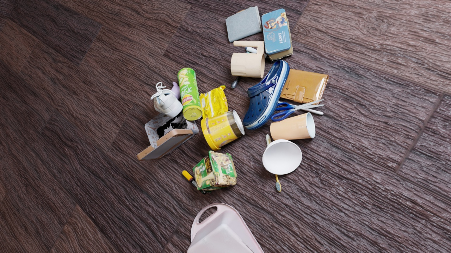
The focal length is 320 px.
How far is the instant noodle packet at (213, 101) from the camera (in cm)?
117.3
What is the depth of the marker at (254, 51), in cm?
114.9
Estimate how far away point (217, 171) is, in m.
1.02
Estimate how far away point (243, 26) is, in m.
1.19
